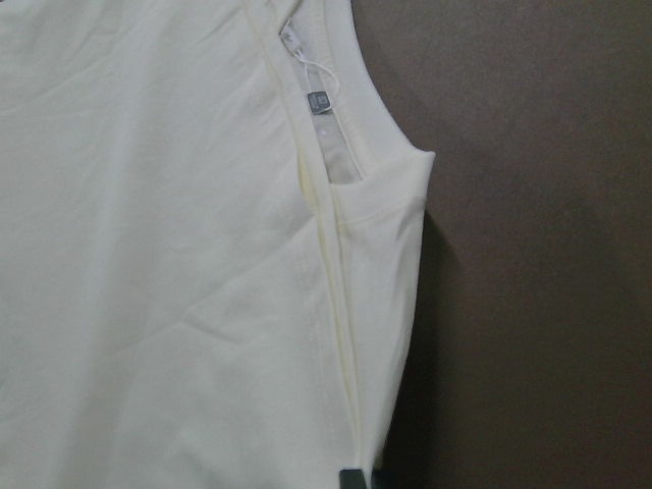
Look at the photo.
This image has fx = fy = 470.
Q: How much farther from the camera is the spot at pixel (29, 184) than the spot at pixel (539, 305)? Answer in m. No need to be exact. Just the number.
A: 0.13
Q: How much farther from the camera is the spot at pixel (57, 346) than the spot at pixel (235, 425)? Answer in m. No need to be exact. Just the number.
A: 0.06
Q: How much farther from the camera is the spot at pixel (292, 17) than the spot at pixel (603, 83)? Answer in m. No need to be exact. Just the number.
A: 0.06
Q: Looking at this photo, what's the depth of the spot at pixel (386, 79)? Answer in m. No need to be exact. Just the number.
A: 0.26
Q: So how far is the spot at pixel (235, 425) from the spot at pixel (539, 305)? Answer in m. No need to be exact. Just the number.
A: 0.16
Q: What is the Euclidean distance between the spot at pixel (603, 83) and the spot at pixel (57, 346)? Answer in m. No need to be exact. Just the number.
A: 0.35
